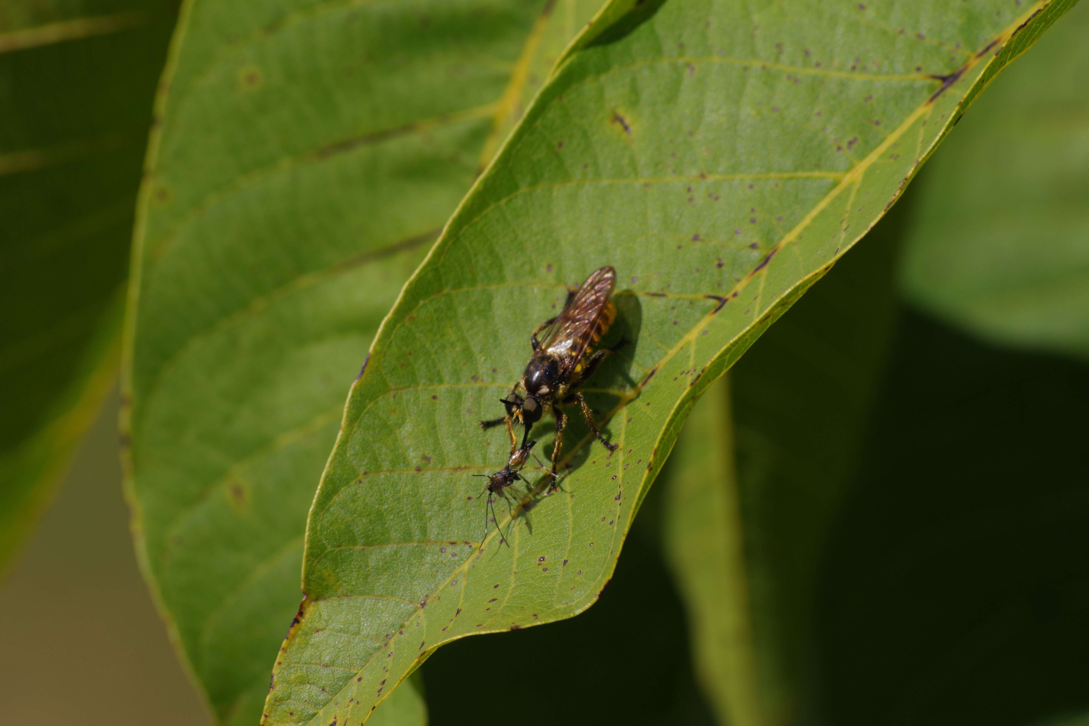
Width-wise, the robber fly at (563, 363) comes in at 6mm.
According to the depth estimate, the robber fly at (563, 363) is 95mm from the camera.
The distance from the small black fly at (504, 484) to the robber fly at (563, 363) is 20mm.
